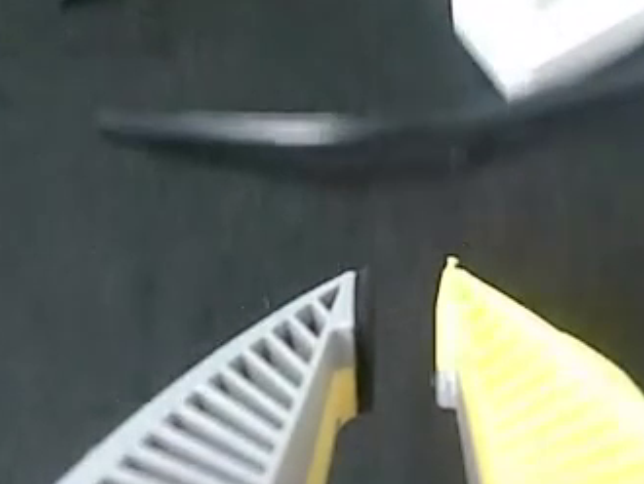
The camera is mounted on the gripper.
**Question:** Give me the depth of the spot at <584, 239>.
**Answer:** 172 mm

**Question:** What is the depth value of the spot at <157, 483>?
**Answer:** 91 mm

**Question:** How far are the spot at <512, 161> and the spot at <86, 250> from each other?
**Answer:** 87 mm

**Question:** How long would a straight line from the spot at <276, 121> to the spot at <584, 239> be?
**Answer:** 68 mm

**Question:** What's the distance from my viewpoint to the spot at <276, 121>?
**Answer:** 187 mm

**Question:** Quick one: depth of the spot at <30, 61>?
**Answer:** 199 mm

**Question:** Can you tell how far the spot at <512, 161> is from the camera?
**Answer:** 179 mm

